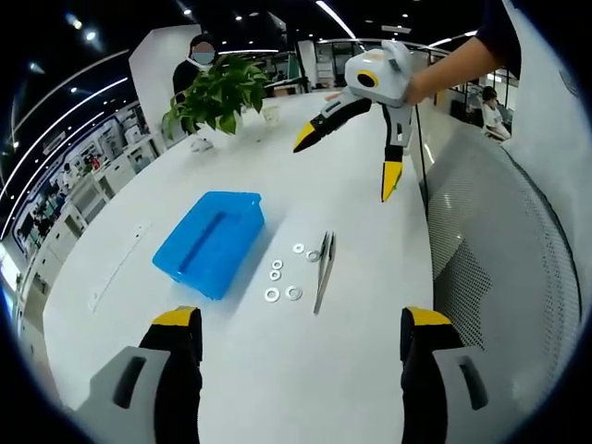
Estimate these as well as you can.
Give me the depth of point (404, 187).
Options: 3.165 m | 0.712 m | 0.337 m | 1.501 m
0.337 m
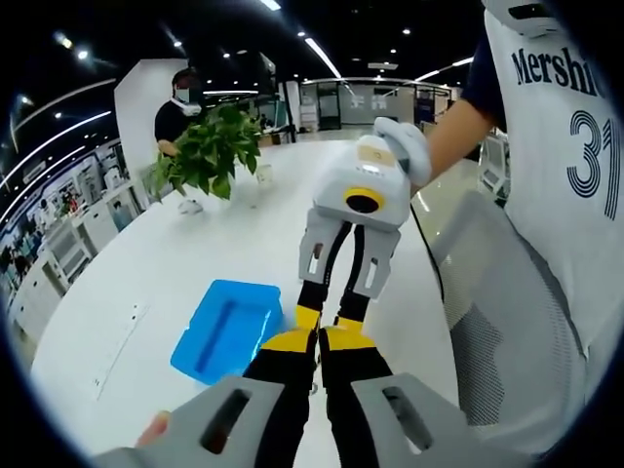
Give me the depth of point (416, 80).
Options: 18.103 m | 4.311 m | 8.835 m
4.311 m
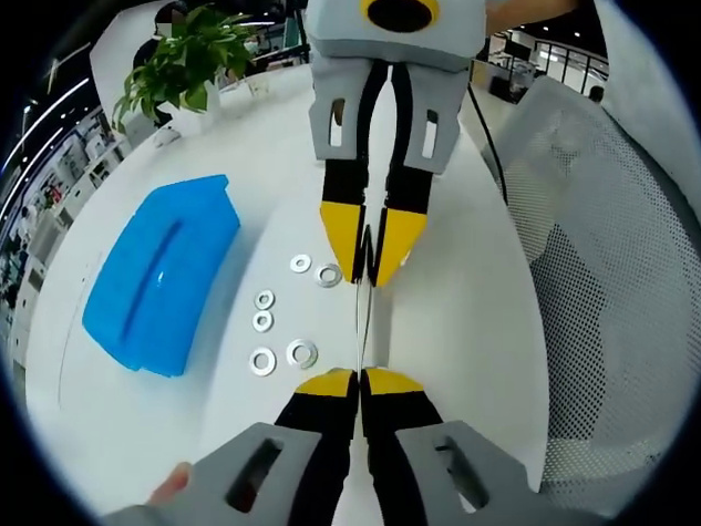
Give me the depth of point (226, 313).
Options: 0.621 m | 0.389 m | 0.153 m | 0.244 m
0.153 m
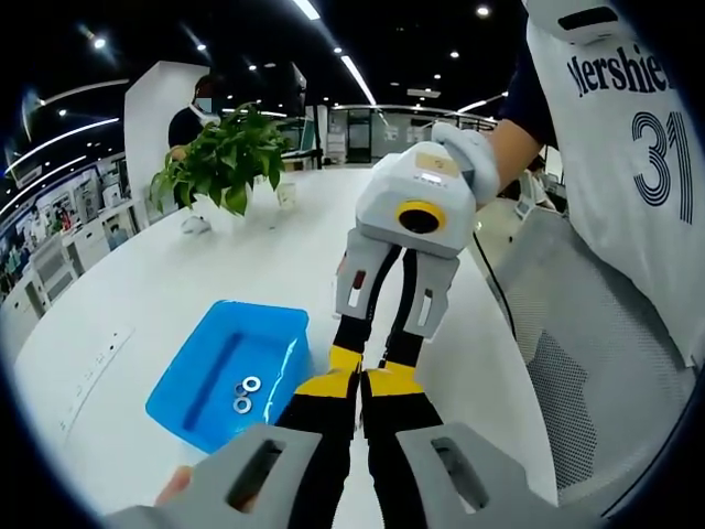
Give me the depth of point (320, 208).
Options: 1.500 m | 0.727 m
0.727 m
